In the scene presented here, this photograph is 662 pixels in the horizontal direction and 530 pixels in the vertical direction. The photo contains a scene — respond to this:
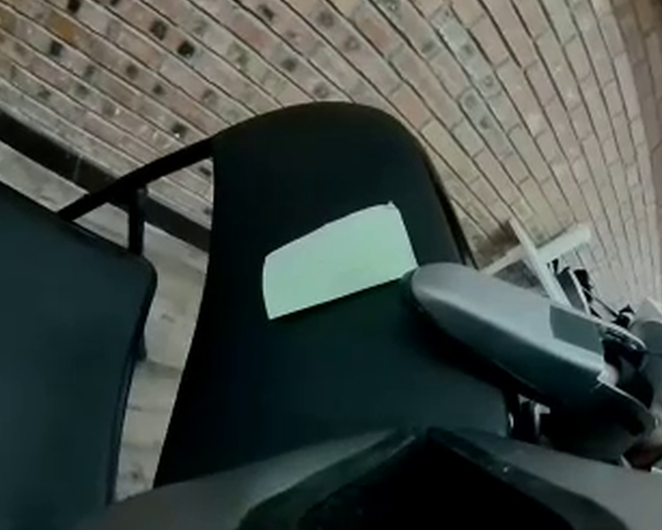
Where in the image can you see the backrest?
[313, 350]

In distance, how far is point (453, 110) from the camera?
68.9cm

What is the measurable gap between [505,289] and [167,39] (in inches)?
30.63

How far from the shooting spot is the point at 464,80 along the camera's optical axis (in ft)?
2.070

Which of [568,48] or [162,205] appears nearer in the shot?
[568,48]

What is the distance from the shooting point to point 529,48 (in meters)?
0.556

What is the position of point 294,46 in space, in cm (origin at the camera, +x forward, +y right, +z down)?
(60.0, -9.2, -43.5)

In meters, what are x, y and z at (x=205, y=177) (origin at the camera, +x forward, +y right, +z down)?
(0.831, -0.322, -0.219)

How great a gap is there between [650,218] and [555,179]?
61.7 cm

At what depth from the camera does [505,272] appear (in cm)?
93.3

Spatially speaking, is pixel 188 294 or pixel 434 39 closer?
pixel 434 39

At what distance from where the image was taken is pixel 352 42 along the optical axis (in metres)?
0.590

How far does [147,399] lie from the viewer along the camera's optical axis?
2.231 feet

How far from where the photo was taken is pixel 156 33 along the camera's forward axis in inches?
22.49

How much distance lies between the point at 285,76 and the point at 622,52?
812 millimetres

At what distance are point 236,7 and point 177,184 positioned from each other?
0.453 m

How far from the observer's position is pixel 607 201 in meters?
0.865
